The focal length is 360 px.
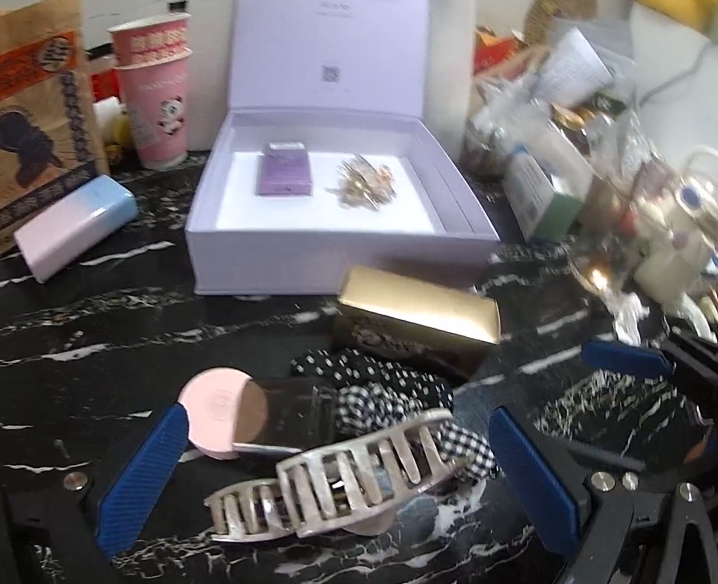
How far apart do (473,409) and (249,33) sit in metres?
0.431

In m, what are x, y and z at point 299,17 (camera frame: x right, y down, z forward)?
(-0.062, -0.314, 0.323)

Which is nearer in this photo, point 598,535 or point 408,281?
point 598,535

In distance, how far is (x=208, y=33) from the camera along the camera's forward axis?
314 millimetres

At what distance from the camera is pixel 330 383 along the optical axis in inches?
7.83

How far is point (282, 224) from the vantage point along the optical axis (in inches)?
12.45

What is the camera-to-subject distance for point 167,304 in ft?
0.800

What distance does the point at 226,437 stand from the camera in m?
0.169

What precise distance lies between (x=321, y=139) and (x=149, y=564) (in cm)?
43.4

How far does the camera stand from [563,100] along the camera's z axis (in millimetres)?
442

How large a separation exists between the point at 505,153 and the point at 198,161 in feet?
1.211

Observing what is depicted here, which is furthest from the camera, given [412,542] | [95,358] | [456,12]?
[456,12]

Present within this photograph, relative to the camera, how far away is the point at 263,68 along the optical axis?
34.3 centimetres

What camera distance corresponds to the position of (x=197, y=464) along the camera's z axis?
0.175 m

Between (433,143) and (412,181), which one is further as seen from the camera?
(412,181)

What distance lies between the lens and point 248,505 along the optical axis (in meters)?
0.145

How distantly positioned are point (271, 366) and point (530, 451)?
6.93 inches

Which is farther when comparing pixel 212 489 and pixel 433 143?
pixel 433 143

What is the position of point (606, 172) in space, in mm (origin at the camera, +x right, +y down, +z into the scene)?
(315, -150, 362)

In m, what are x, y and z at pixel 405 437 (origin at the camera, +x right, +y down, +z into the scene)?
(0.019, 0.058, 0.137)

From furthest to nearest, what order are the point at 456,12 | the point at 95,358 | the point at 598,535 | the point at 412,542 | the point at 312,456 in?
the point at 456,12 > the point at 95,358 > the point at 412,542 > the point at 312,456 > the point at 598,535

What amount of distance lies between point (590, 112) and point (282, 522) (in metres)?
0.631

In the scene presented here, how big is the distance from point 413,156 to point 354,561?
413 mm
